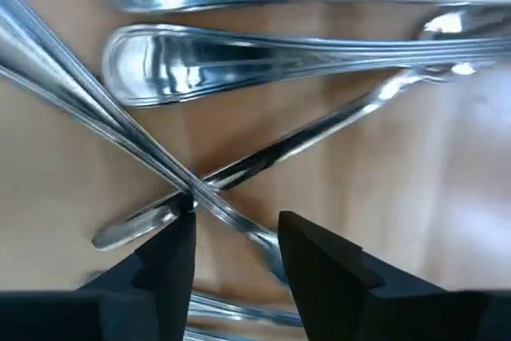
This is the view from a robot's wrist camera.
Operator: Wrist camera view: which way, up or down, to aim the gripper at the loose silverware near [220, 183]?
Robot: up
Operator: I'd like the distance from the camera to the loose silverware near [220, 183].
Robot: 106 millimetres
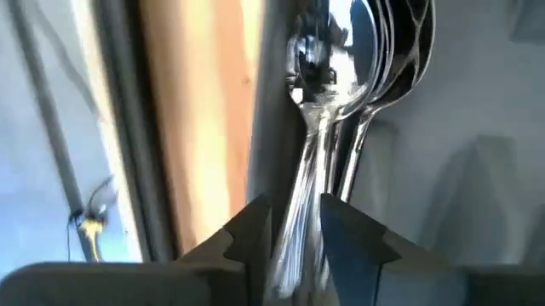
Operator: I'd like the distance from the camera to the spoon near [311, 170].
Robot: 142 millimetres
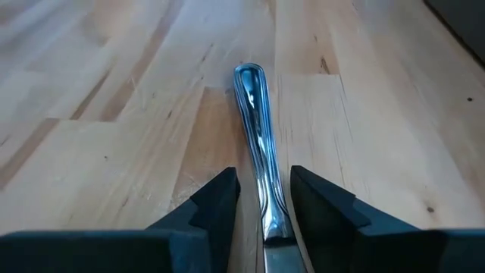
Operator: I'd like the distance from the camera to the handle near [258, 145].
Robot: 102 millimetres
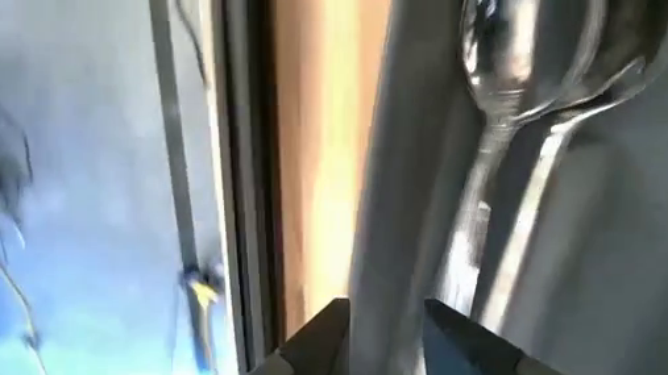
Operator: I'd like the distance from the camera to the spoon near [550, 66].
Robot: 132 millimetres
